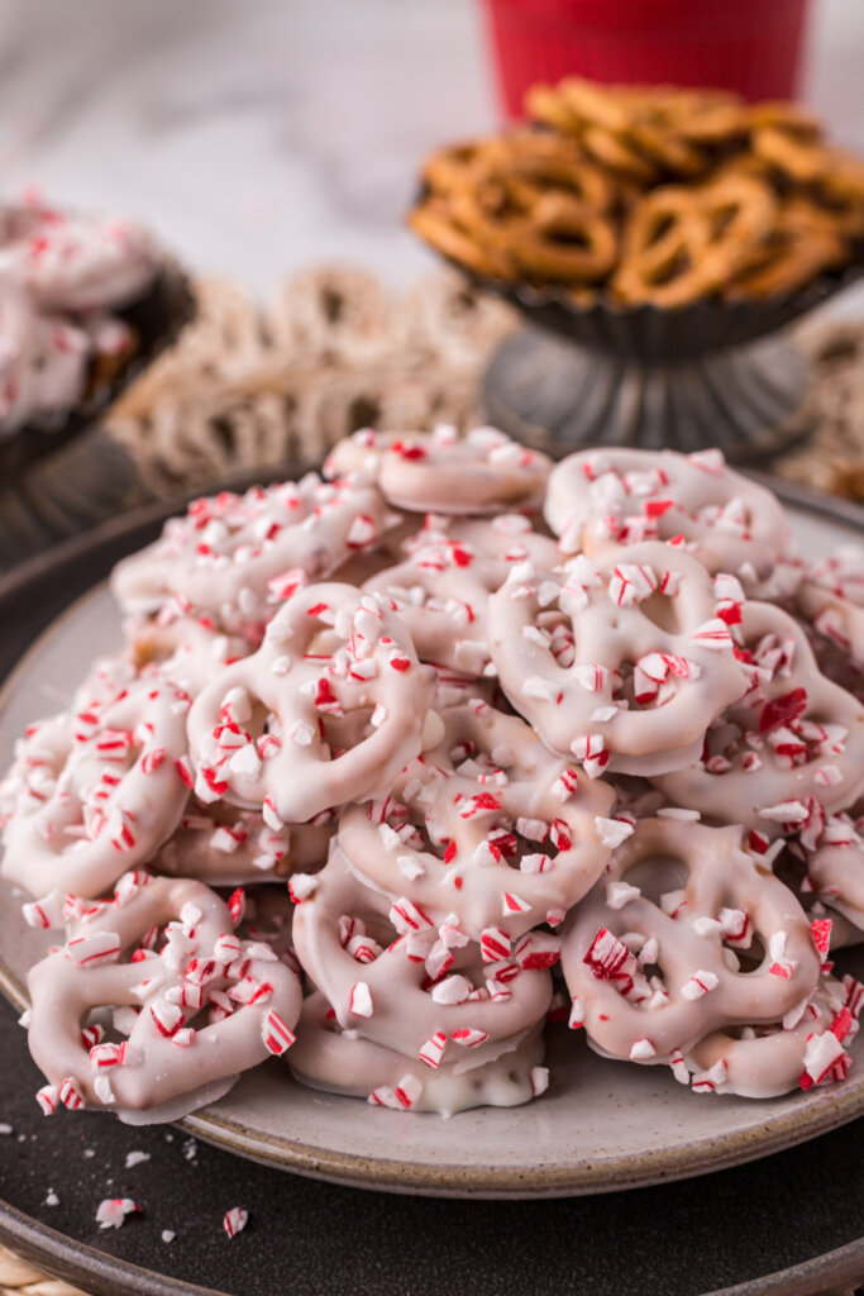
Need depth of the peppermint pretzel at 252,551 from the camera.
38.3 cm.
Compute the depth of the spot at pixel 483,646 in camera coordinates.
Roughly 35.6 cm from the viewpoint.
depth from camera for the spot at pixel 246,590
I'd say 37.7 cm.
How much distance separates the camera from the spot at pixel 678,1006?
Around 33.3 cm.
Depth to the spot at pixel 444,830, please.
The camera is 34.1 cm from the spot at pixel 444,830.
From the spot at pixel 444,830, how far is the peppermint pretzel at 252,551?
Approximately 7.0 cm.
